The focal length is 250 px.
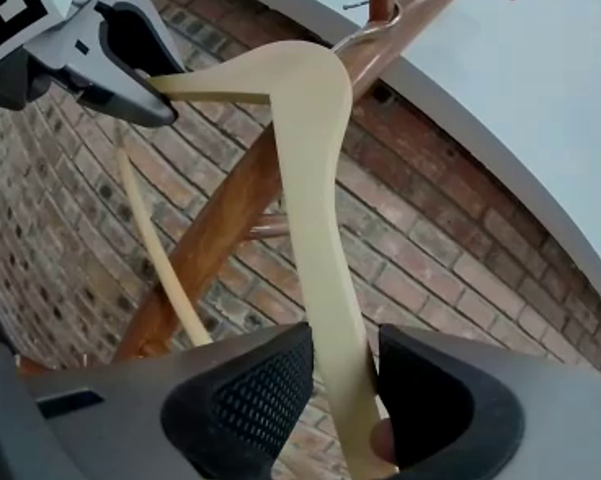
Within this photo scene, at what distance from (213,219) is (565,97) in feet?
1.833

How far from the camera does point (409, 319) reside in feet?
1.514

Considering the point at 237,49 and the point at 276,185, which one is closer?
the point at 276,185

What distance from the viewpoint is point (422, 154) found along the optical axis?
41.5 cm

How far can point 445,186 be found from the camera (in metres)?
0.418

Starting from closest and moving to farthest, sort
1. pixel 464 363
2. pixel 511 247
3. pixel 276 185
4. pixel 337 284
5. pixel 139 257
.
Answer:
pixel 464 363 → pixel 337 284 → pixel 276 185 → pixel 511 247 → pixel 139 257

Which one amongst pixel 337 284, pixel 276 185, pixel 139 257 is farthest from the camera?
pixel 139 257

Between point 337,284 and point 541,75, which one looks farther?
point 541,75

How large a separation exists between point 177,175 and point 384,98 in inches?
17.37

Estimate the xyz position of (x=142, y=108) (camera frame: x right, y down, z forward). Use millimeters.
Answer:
(-120, -90, 156)

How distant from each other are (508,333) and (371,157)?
1.709 ft

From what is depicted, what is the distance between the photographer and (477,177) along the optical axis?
1.329 feet

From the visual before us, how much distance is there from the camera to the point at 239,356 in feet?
0.267

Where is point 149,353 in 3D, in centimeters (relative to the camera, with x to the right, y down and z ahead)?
(-11.9, 9.0, 18.1)

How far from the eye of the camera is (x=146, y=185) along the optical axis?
48.8cm

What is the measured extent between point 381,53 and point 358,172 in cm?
31.7

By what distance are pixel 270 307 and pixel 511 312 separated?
1.751ft

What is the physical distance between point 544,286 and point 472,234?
10.41 inches

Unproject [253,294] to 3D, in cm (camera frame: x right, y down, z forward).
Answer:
(-9.0, 10.6, 48.7)

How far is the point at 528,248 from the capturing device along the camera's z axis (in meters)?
0.411

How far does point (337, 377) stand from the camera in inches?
4.27

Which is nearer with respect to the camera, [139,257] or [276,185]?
[276,185]

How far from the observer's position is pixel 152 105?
6.31 inches
